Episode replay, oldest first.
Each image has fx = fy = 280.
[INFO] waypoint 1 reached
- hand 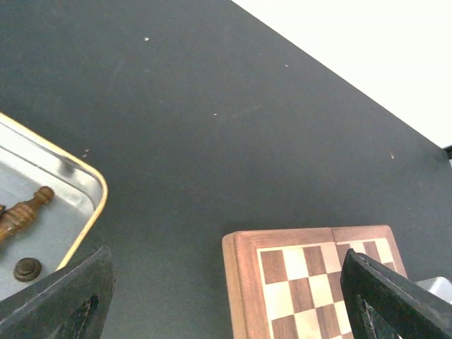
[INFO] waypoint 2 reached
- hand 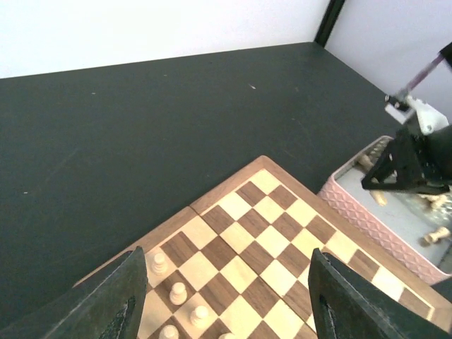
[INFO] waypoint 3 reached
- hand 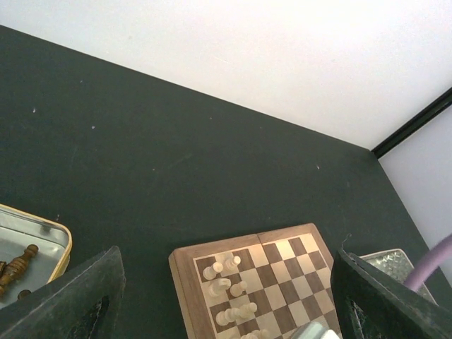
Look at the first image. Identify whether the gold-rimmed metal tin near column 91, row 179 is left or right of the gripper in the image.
Left
